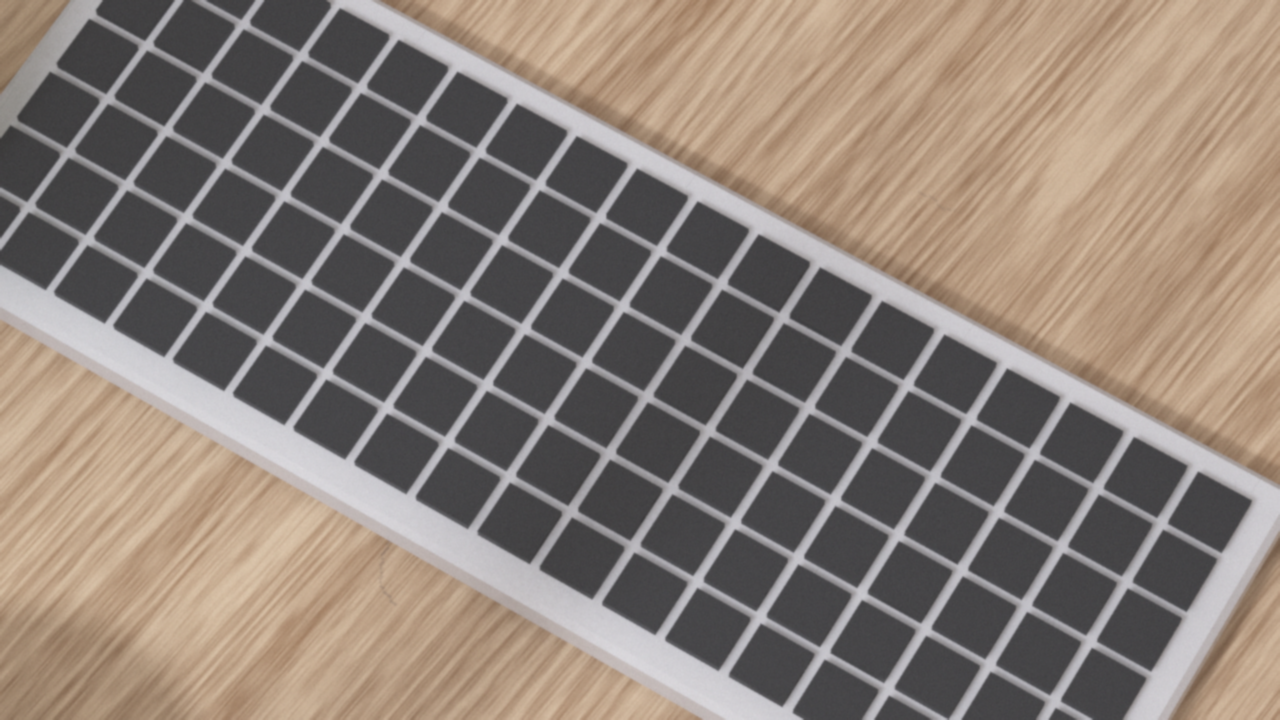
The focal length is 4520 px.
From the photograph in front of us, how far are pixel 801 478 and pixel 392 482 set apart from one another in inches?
4.20

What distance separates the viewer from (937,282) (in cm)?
122.0

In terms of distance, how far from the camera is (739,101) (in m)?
1.242

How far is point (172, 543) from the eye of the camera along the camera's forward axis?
119.1cm

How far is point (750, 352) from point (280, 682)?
0.151 m

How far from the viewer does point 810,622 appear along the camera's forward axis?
1.162 meters

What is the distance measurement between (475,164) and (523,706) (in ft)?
0.492

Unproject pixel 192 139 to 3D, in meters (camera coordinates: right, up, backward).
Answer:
(-0.121, 0.060, -1.222)

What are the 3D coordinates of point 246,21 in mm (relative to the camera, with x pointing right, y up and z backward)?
(-108, 93, -1238)

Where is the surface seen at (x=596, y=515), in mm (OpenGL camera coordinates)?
(-11, -40, -1175)

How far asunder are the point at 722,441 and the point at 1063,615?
0.330 feet

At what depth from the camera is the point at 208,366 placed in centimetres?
119.3

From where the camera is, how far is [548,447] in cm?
118.3

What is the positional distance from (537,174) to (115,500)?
14.2 cm

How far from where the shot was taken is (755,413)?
1.186 m

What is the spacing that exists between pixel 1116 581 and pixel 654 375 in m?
0.133

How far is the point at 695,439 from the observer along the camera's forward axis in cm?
118.5

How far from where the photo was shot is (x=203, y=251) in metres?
1.207
